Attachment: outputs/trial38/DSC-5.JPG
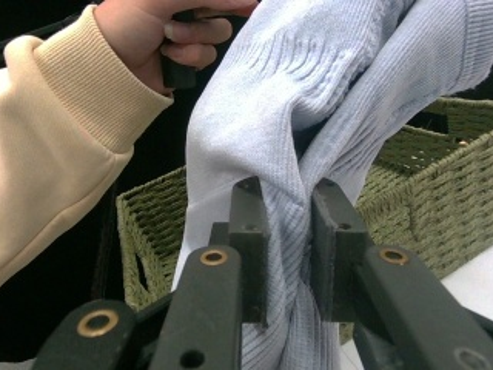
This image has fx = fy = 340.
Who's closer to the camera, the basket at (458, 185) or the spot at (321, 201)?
the spot at (321, 201)

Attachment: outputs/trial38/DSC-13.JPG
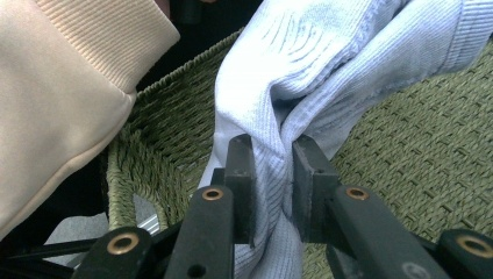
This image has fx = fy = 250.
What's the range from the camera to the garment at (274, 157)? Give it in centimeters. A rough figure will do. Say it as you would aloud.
nine centimetres

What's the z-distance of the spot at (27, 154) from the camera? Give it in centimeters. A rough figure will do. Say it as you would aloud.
fourteen centimetres

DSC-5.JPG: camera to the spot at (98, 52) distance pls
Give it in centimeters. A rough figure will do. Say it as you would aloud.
twenty-one centimetres

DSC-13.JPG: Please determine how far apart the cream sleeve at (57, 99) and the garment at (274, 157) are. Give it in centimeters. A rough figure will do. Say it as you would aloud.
thirteen centimetres

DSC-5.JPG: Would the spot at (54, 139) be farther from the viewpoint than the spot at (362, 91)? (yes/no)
yes

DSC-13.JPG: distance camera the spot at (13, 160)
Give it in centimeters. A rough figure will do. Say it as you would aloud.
fourteen centimetres

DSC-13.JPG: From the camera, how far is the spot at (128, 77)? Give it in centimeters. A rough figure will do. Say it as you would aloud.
sixteen centimetres

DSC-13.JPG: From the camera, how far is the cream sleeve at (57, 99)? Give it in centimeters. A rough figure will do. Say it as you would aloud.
fourteen centimetres

